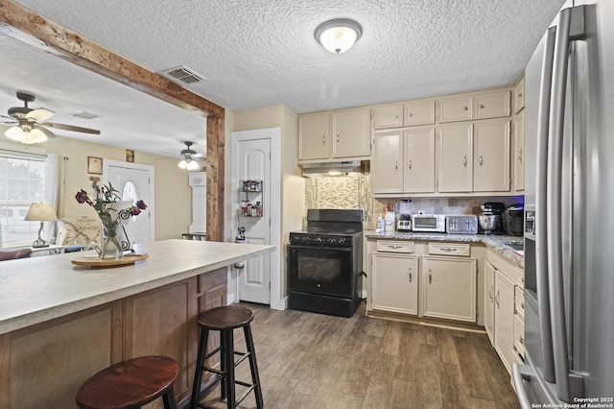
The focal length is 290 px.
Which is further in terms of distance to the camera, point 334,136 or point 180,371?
point 334,136

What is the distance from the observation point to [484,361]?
2.29 metres

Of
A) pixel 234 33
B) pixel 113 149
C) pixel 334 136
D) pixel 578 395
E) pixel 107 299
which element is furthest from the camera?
pixel 113 149

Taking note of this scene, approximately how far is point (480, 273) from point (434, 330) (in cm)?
72

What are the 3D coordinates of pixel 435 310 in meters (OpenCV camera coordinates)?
(1.28, 1.06, 2.91)

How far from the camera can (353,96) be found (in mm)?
3188

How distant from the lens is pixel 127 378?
3.57ft

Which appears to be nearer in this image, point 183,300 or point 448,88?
point 183,300

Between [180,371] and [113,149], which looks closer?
[180,371]

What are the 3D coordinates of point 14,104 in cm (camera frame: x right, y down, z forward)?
(-338, -116, 337)

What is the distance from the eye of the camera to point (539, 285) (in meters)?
0.68

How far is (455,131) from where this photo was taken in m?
3.11

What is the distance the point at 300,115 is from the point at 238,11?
6.65 feet

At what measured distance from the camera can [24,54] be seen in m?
2.31

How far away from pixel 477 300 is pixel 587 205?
259cm

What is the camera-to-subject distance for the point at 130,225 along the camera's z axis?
5.76 meters

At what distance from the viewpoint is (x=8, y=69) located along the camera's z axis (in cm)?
256

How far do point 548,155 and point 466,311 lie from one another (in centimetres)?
261

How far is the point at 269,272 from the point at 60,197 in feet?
13.0

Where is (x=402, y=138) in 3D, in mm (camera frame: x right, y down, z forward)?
(1087, -748, 3309)

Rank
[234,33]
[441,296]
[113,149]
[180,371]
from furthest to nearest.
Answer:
[113,149]
[441,296]
[234,33]
[180,371]

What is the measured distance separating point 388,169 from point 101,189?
276 cm

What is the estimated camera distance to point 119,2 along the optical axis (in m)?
1.73
